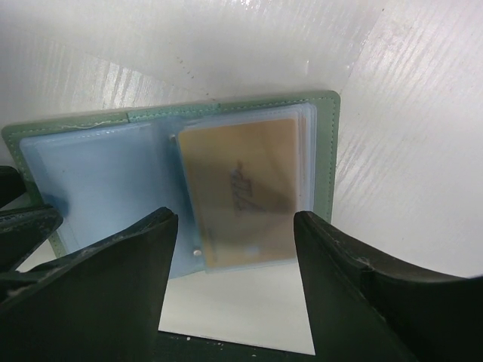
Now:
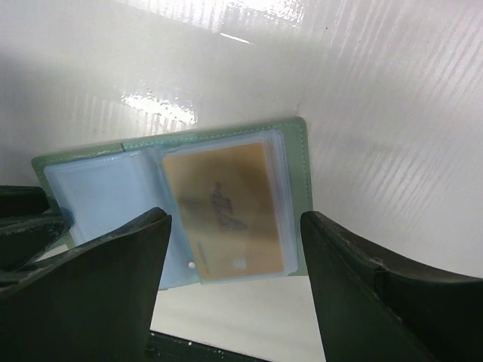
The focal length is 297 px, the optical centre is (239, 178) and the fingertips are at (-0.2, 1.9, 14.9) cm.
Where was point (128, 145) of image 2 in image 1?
[134, 116]
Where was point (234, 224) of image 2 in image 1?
[251, 208]
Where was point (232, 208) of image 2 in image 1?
[252, 190]
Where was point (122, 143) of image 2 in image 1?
[127, 113]
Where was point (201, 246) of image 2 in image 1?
[212, 232]
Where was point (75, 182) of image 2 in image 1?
[65, 160]
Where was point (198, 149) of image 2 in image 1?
[222, 123]
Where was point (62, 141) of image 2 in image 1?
[47, 107]
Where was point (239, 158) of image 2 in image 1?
[267, 135]
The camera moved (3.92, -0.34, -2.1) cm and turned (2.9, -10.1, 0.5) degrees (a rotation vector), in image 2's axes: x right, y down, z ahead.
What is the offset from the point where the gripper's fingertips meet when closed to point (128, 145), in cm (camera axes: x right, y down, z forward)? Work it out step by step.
Match in image 1: (134, 116)
Lens distortion: small
With the camera's turn undone = (134, 116) rotated by (-2.9, 10.1, -0.5) degrees = (190, 135)
Shift in x = 190 − 128 = 62 px
Pixels from centre = 190 − 239 = -49 px
Depth = (focal length × move right − pixels from centre × move ahead) ÷ shift = (297 × 3.92 − (-49) × (-2.1)) ÷ 62 = (1164.24 − 102.9) ÷ 62 = 1061.34 ÷ 62 = 17.1 cm
Right of the camera = (x − centre x) × depth ÷ focal length = (128 − 239) × 17.1 ÷ 297 = -6.4 cm
Down from the camera = (y − centre y) × depth ÷ focal length = (145 − 178) × 17.1 ÷ 297 = -1.9 cm
Offset = (right, down, depth) − fingertips = (-6.4, -1.9, 17.1) − (-0.2, 1.9, 14.9) = (-6.2, -3.8, 2.2) cm
Would closing now pinch that exact spot? no
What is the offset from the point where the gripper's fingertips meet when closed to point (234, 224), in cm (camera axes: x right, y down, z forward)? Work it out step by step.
Match in image 1: (251, 208)
Lens distortion: small
With the camera's turn undone = (251, 208) rotated by (-2.9, 10.1, -0.5) degrees = (305, 224)
Shift in x = 305 − 234 = 71 px
Pixels from centre = 305 − 239 = 66 px
Depth = (focal length × move right − pixels from centre × move ahead) ÷ shift = (297 × 3.92 − 66 × (-2.1)) ÷ 71 = (1164.24 − (-138.6)) ÷ 71 = 1302.84 ÷ 71 = 18.3 cm
Right of the camera = (x − centre x) × depth ÷ focal length = (234 − 239) × 18.3 ÷ 297 = -0.3 cm
Down from the camera = (y − centre y) × depth ÷ focal length = (224 − 178) × 18.3 ÷ 297 = 2.8 cm
Offset = (right, down, depth) − fingertips = (-0.3, 2.8, 18.3) − (-0.2, 1.9, 14.9) = (-0.1, 0.9, 3.4) cm
Would closing now pinch that exact spot? no
